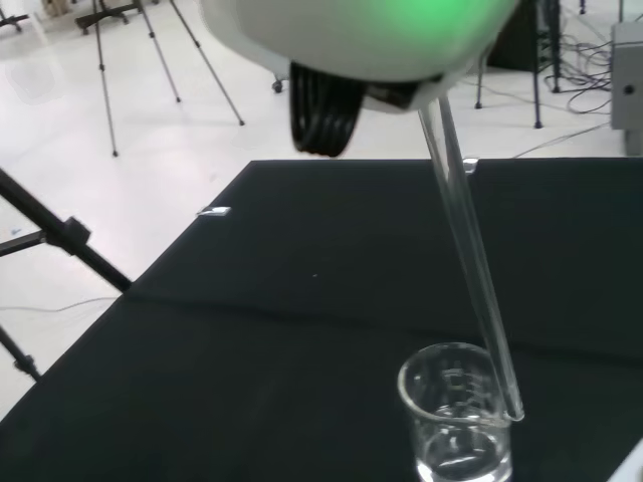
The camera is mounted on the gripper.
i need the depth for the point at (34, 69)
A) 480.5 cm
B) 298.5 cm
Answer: A
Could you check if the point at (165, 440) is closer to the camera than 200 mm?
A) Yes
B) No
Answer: B
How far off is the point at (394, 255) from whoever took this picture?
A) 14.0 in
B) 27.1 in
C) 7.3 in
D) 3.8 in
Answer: B
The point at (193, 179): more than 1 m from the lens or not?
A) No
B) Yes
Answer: B
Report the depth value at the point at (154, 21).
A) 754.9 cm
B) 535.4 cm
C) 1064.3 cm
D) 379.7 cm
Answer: B
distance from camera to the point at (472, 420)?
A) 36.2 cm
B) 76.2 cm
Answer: A
